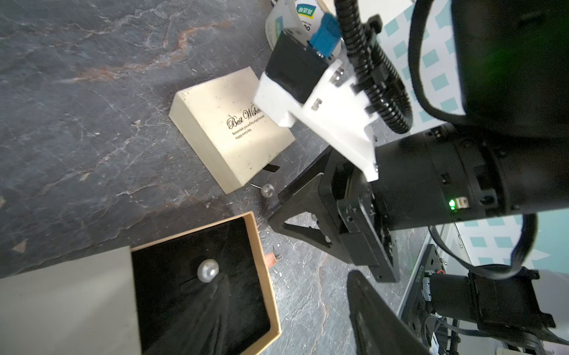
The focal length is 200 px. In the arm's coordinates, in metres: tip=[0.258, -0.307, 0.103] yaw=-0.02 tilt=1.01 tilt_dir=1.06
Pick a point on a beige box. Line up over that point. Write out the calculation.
Beige box: pixel (236, 139)
Spot straight below the gripper: (229, 274)
Error right in the picture ≈ -0.013 m (as if seen from straight overhead; perspective puts the point's pixel right of the landing spot)
Error up in the picture ≈ 0.094 m
Picture right, in the arm's axes = (cos(yaw), sin(yaw)) = (cos(-0.02), sin(-0.02)) = (1.000, -0.020)
Picture up, in the arm's axes = (-sin(yaw), cos(yaw)) = (0.020, 1.000)
Move = error right · picture right + error up · picture up = -0.013 · (1.000, -0.020) + 0.094 · (0.020, 1.000) = (-0.011, 0.094) m
New position = tip + move = (0.258, -0.307) + (-0.011, 0.094) = (0.247, -0.213) m
Distance to move = √((-0.011)² + 0.094²) = 0.095 m
Lined up before moving (within 0.02 m)? 0.095 ≥ 0.02, so no
